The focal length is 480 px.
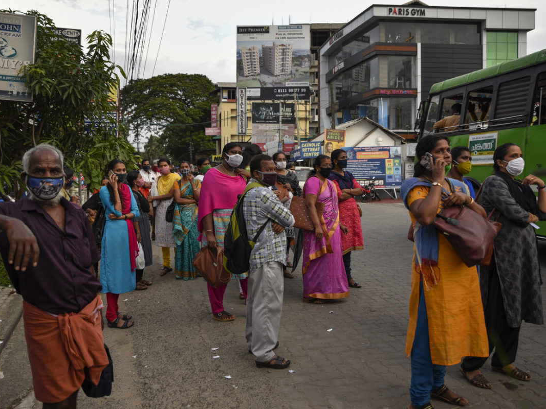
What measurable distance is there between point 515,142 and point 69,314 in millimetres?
7777

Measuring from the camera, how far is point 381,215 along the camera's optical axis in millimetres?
16846

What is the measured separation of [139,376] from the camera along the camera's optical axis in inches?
152

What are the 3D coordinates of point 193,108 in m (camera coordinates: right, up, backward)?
(-7.34, 8.86, -43.53)

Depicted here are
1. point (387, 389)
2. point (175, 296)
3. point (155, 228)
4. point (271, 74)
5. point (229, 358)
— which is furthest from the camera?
point (271, 74)

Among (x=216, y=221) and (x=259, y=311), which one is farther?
(x=216, y=221)

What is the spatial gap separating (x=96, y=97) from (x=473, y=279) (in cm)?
490

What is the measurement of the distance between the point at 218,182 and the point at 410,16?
1366 inches

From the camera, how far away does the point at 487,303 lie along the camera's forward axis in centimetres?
373

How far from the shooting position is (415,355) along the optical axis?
3103 mm

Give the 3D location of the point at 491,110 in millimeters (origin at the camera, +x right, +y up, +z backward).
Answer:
(3965, 1715, -8754)

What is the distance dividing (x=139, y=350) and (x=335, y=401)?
1.99 m

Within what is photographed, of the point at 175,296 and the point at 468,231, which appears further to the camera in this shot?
the point at 175,296

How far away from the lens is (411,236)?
360 cm

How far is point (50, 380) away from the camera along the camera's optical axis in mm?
2372

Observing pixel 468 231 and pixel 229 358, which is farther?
pixel 229 358

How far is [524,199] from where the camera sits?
3.79 metres

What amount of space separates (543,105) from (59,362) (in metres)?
7.87

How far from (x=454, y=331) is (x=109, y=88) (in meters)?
5.13

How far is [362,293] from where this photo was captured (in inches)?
251

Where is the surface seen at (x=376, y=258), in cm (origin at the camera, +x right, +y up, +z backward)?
(190, -100, -882)

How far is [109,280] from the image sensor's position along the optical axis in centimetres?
497

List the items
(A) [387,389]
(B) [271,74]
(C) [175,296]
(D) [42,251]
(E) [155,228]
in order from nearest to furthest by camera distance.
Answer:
(D) [42,251]
(A) [387,389]
(C) [175,296]
(E) [155,228]
(B) [271,74]
